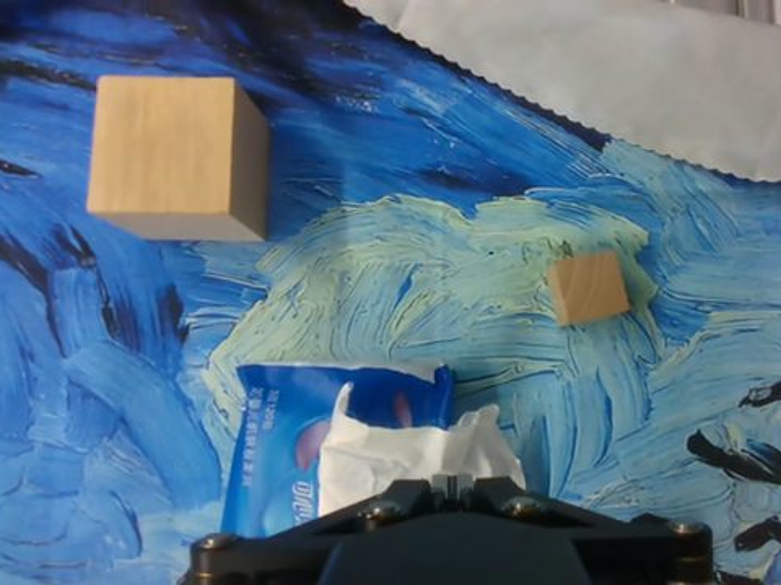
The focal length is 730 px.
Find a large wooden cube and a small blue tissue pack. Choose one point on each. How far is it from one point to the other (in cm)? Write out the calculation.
Large wooden cube: at (179, 155), depth ~ 30.6 cm
Small blue tissue pack: at (274, 463), depth ~ 29.7 cm
Difference in the image plane ~ 13.3 cm
Depth difference = 30.6 - 29.7 = 0.9 cm
Total distance = sqrt(difference in the image plane**2 + depth difference**2) = sqrt(13.3**2 + 0.9**2) = 13.3 cm
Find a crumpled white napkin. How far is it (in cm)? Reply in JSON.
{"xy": [412, 459], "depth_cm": 29.0}
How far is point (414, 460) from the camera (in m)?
0.290
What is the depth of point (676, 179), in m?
0.369
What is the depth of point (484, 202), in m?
0.364
